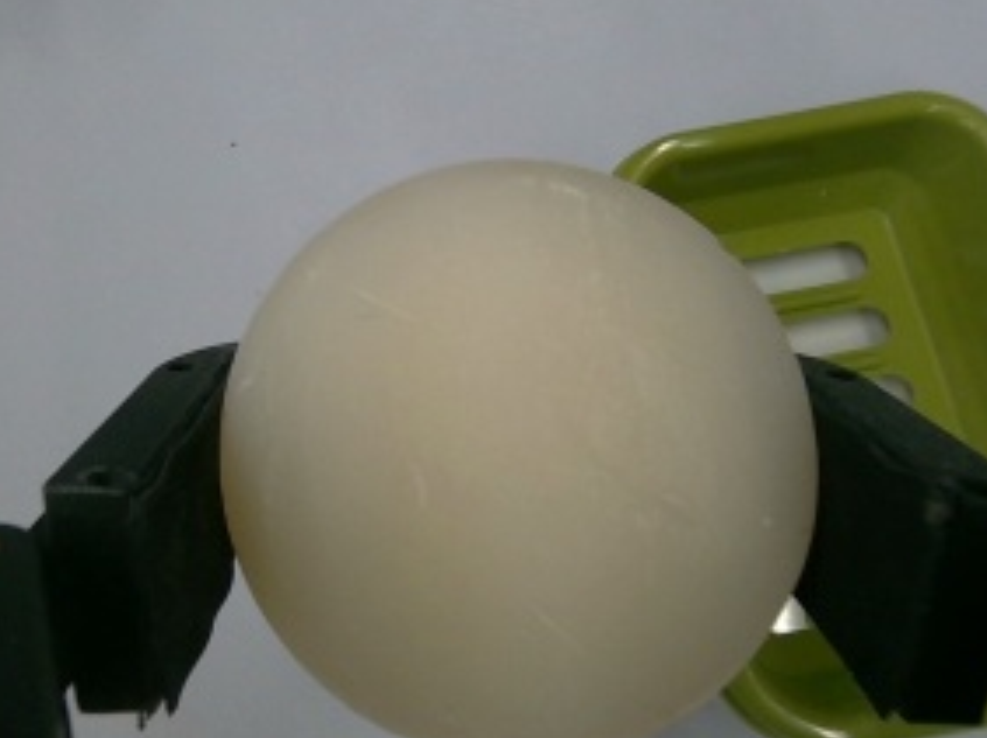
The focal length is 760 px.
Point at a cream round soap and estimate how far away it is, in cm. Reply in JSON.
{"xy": [519, 442], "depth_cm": 7.1}
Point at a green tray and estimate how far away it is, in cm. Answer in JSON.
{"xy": [869, 197], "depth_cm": 19.0}
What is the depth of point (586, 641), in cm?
7.0
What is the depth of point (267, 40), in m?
0.23
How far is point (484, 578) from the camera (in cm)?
7.1
